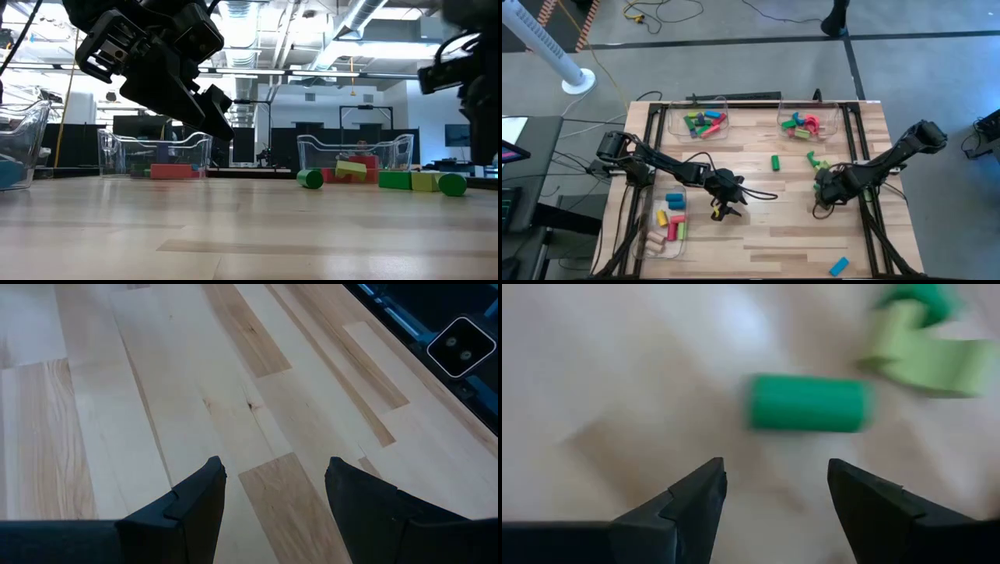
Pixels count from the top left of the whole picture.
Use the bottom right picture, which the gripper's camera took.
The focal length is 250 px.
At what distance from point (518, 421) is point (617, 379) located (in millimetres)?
58

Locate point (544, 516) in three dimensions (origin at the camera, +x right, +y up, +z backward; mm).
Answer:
(-123, -52, -143)

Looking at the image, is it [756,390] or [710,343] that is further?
[710,343]

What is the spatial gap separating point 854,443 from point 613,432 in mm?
143

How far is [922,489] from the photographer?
16.7 centimetres

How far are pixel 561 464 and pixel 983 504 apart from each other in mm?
271

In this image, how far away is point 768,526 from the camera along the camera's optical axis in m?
0.158

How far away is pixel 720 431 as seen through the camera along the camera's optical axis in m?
0.148

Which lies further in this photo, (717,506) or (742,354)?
(742,354)

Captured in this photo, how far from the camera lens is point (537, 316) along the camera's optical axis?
0.131m

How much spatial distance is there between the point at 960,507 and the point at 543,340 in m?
0.276

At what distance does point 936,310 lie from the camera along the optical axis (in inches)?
4.93

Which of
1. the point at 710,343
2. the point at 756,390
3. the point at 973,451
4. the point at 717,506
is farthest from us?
the point at 973,451

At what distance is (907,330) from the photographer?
0.403 ft

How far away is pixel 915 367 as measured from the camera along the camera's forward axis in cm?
14.3

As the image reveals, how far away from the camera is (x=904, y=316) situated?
0.399ft

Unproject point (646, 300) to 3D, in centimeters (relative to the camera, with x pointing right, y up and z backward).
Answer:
(-6.0, 6.8, -13.5)
